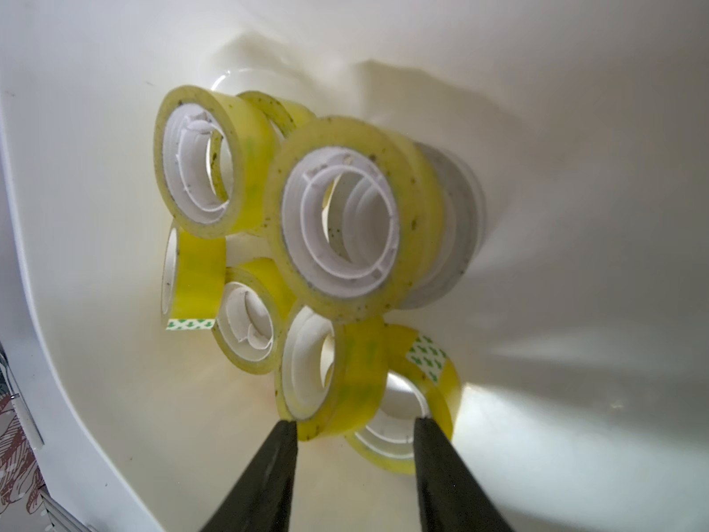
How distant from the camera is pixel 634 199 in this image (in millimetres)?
76

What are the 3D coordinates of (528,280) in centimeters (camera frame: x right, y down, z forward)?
(5.3, 0.4, 9.2)

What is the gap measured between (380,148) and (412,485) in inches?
5.34

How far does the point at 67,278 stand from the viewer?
0.407 ft

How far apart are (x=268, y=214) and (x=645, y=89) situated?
9.9 cm

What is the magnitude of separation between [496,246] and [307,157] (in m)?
0.063

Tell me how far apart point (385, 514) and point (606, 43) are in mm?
169

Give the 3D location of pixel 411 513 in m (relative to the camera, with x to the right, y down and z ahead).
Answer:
(0.025, 0.100, 0.131)

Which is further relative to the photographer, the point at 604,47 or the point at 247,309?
the point at 247,309

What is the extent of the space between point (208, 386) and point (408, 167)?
0.144 m

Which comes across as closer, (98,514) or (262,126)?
(262,126)

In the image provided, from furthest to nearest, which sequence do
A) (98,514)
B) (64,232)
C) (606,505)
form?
(98,514)
(64,232)
(606,505)

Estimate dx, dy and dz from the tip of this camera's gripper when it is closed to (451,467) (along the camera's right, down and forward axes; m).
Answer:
(0.023, -0.004, -0.023)

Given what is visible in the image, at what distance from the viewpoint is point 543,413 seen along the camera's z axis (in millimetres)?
99

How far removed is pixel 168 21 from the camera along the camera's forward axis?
97 millimetres

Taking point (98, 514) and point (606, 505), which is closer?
point (606, 505)

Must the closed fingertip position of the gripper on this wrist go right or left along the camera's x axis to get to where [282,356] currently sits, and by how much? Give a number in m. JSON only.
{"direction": "left", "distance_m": 0.028}

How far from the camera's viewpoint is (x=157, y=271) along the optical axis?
0.154 metres

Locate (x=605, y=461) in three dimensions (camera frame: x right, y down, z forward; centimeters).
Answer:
(7.8, 5.7, 9.4)

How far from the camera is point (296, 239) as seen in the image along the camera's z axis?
0.086 m

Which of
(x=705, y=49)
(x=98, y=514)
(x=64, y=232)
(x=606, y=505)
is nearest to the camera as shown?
(x=705, y=49)

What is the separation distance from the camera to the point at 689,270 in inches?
2.93

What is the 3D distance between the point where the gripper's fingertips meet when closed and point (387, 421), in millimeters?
26

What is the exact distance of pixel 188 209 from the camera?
108mm

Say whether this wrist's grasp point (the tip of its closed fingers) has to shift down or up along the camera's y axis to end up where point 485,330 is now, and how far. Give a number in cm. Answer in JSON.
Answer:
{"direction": "up", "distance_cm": 2.9}

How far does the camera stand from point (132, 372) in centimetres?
14.2

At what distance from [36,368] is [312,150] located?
21.18 inches
